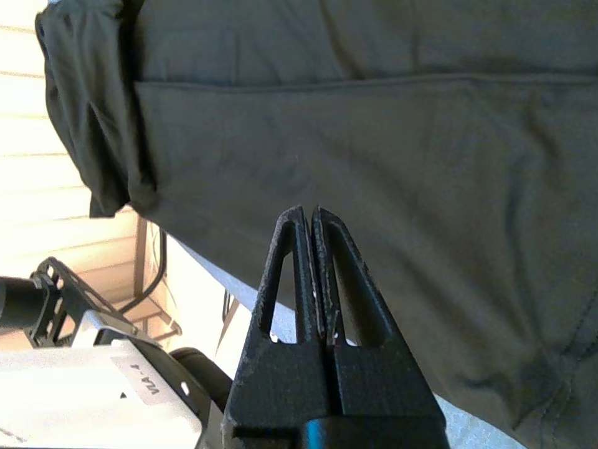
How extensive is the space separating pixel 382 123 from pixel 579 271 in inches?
4.53

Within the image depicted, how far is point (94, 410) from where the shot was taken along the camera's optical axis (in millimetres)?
376

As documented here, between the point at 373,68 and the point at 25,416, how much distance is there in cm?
39.1

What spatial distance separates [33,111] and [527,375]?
1374 millimetres

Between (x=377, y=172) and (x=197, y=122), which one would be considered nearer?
(x=377, y=172)

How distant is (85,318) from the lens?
22.78 inches

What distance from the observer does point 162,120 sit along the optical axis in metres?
0.369

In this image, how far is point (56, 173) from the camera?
4.169 ft

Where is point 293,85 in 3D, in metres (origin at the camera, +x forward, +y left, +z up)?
(0.262, 0.004, 0.090)

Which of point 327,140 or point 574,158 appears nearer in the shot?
point 574,158

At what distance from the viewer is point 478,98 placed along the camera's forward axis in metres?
0.191

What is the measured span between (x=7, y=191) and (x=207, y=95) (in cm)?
119.2

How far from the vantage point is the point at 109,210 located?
0.446 meters

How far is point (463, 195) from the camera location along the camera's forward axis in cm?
20.4

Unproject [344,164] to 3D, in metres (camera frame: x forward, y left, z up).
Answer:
(0.246, -0.027, 0.036)

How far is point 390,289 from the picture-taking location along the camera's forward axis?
237 millimetres

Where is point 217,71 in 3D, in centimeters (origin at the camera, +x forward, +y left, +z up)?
(31.6, 6.5, 12.1)

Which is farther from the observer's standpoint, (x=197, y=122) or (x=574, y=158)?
(x=197, y=122)

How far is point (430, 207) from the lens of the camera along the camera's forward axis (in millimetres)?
215

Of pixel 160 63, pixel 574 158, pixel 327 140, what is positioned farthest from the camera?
pixel 160 63

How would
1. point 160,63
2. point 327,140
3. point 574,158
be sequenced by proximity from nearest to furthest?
point 574,158, point 327,140, point 160,63

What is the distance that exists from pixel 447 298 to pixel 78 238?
4.919 ft

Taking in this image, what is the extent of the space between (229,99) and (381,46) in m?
0.130
